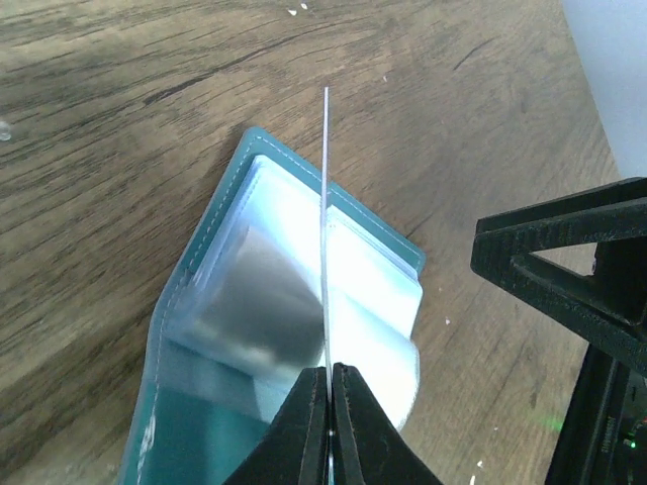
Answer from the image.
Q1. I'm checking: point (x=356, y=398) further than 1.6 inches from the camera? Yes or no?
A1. Yes

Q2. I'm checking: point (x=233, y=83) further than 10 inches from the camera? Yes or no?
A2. No

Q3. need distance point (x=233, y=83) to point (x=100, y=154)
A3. 2.2 inches

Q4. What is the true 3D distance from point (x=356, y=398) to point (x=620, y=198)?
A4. 6.6 inches

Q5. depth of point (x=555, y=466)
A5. 10.5 inches

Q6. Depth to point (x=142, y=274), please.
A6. 4.7 inches

